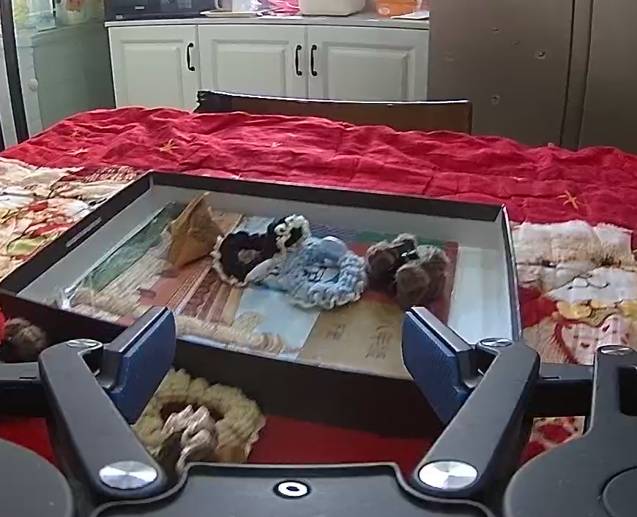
The depth of the spot at pixel column 341, row 75 is 73.0 inches.
The distance from the camera to the spot at pixel column 438, row 303 comes out to 14.4 inches.
The real-world distance between the spot at pixel column 200, row 180 and the spot at pixel column 572, row 281 is approximately 13.0 inches.
Relative to the camera, the spot at pixel column 347, row 62 sits at a depth of 71.9 inches.
The photo places the spot at pixel column 200, row 180 at a depth of 18.9 inches.
The range from the camera to the spot at pixel column 611, row 274 is 15.5 inches.
Comparing the spot at pixel column 254, row 28 and the spot at pixel column 572, row 281, the more distant object is the spot at pixel column 254, row 28.
